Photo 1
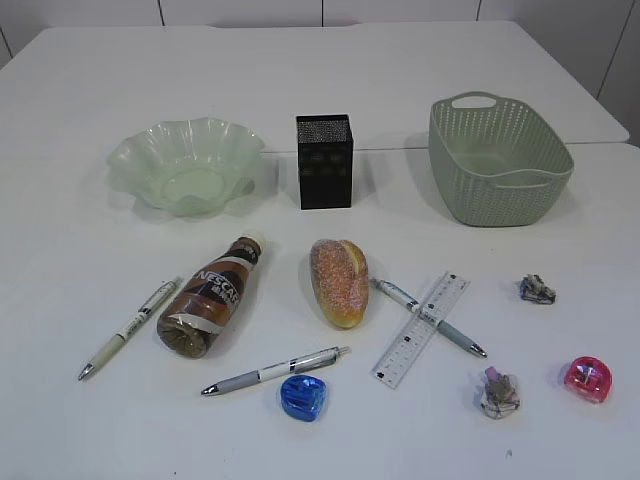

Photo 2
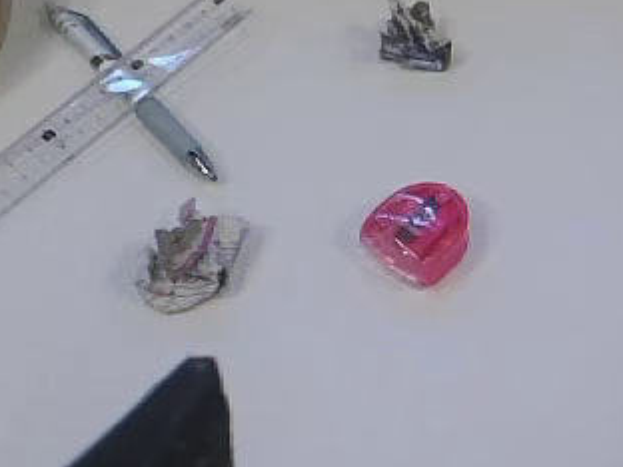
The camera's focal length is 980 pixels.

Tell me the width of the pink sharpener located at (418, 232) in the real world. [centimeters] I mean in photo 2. Probably around 3.9 cm.
